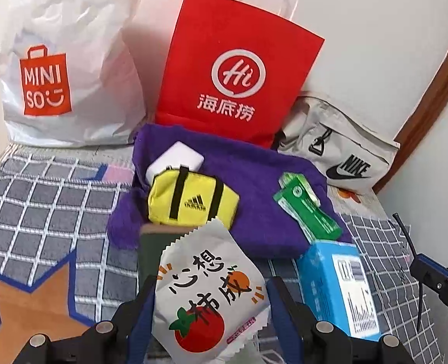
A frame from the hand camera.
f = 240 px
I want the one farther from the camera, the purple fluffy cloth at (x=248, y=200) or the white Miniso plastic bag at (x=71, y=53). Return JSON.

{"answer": "purple fluffy cloth"}

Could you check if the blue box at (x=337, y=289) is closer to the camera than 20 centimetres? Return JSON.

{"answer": false}

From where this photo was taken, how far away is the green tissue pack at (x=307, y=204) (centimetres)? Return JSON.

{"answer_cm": 37.5}

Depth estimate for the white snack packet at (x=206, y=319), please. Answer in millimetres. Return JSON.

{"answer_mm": 91}

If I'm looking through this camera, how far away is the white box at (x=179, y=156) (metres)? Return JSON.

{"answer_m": 0.337}

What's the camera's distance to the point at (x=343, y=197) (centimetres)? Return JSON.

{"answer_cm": 51.7}

